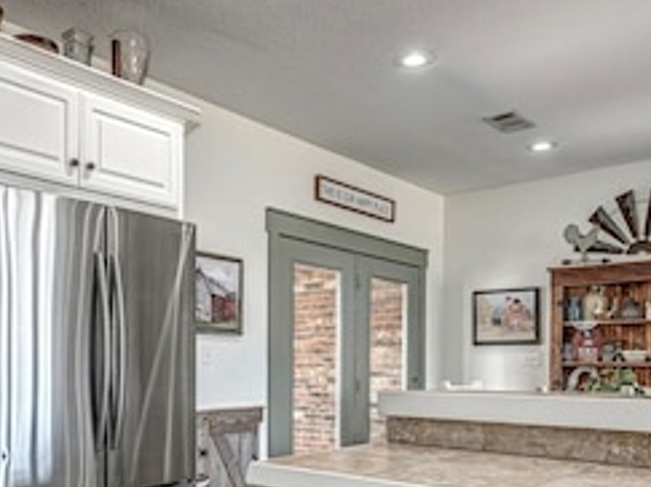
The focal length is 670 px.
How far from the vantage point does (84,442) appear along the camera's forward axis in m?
2.27

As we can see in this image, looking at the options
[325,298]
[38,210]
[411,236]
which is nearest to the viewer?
[38,210]

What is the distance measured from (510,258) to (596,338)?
104cm

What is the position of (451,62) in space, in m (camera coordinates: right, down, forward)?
(0.61, -0.87, 3.69)

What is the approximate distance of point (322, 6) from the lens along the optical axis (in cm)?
309

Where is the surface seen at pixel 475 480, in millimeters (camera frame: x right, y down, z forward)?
(340, 552, 1500)

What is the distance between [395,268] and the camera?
18.7 ft

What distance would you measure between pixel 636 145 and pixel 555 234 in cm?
94

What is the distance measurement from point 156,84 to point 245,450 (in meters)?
2.18

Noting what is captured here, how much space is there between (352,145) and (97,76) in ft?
8.29

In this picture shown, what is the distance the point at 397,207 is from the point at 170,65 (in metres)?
2.70

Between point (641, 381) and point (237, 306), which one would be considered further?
point (641, 381)

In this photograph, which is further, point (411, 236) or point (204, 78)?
point (411, 236)

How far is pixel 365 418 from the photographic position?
5.15 meters

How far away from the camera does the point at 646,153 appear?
5349mm

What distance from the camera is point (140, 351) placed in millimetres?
2518

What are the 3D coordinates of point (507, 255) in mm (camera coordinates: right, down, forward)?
(1535, 166, 6007)

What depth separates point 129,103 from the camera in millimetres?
2835

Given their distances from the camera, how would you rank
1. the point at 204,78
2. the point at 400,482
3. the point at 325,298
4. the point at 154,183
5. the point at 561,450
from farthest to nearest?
1. the point at 325,298
2. the point at 204,78
3. the point at 154,183
4. the point at 561,450
5. the point at 400,482

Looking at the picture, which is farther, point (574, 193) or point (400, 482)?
point (574, 193)

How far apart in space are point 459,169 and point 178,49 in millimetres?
2866

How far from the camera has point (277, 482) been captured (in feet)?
5.29

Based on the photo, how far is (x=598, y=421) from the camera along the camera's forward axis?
5.88ft
